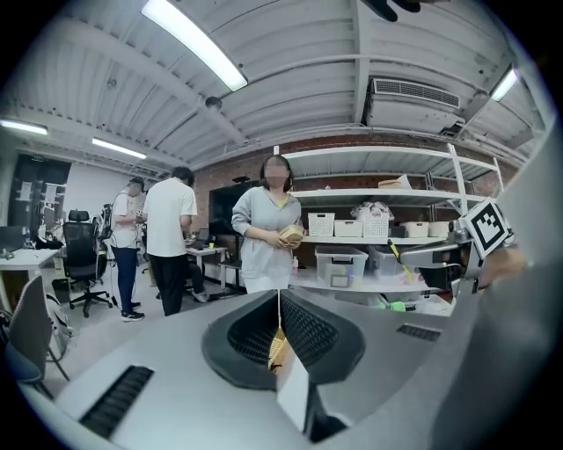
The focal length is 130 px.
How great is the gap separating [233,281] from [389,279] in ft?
7.43

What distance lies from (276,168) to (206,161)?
260.1cm

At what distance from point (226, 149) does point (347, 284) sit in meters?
2.93

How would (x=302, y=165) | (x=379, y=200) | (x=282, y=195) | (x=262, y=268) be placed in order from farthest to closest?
(x=302, y=165)
(x=379, y=200)
(x=282, y=195)
(x=262, y=268)

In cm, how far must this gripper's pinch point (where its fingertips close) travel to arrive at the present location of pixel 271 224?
75.7

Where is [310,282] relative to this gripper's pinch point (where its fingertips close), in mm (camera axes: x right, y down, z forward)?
(263, 455, 1028)

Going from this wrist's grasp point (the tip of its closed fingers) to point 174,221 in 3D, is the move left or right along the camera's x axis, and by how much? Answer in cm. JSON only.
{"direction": "left", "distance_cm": 93.9}

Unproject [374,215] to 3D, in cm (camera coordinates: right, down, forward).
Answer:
(82.8, -9.7, 102.4)

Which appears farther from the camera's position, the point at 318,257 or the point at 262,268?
the point at 318,257

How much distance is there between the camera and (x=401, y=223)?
3.678 ft

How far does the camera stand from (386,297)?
3.859 feet

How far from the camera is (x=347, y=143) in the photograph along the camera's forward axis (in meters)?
1.69

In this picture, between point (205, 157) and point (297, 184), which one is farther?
point (205, 157)

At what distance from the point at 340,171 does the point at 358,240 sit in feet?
3.45

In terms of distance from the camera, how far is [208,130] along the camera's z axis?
204.4cm

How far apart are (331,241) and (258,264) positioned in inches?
26.20

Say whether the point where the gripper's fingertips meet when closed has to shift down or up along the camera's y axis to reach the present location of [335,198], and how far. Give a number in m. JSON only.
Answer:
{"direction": "up", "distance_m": 0.339}

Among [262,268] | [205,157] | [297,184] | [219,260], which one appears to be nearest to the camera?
[262,268]

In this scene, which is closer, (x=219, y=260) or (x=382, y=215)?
(x=382, y=215)

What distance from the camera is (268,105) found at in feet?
5.24

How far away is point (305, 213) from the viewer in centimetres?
181.4

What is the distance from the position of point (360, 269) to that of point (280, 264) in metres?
0.64

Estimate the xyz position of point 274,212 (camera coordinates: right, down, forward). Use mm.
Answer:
(-35, -97, 872)

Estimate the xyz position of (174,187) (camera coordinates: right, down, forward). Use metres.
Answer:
(-0.954, -0.355, 0.989)

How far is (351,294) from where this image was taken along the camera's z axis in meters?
1.10

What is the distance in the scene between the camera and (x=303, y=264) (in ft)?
5.62

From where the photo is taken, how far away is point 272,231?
84.6 centimetres
